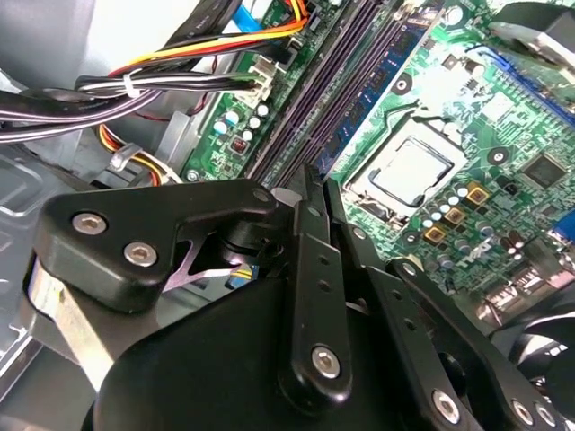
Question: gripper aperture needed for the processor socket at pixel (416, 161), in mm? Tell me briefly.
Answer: 56 mm wide.

